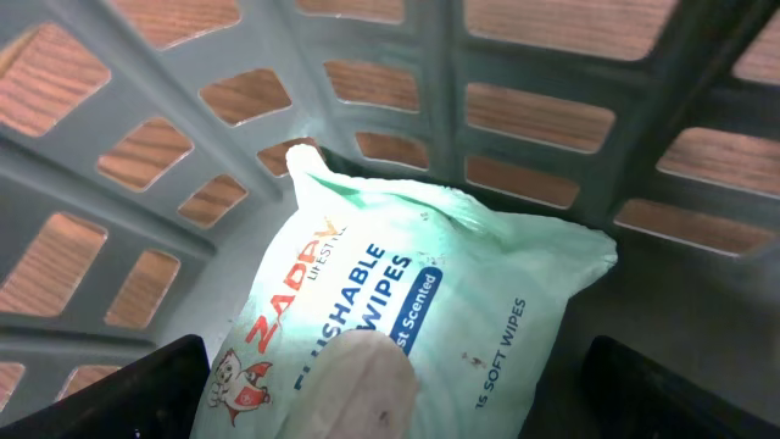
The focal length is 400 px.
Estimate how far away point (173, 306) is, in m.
0.12
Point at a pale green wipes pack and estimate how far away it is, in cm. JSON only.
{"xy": [394, 260], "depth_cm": 8.1}
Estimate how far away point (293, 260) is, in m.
0.08
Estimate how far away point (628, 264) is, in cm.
10.1
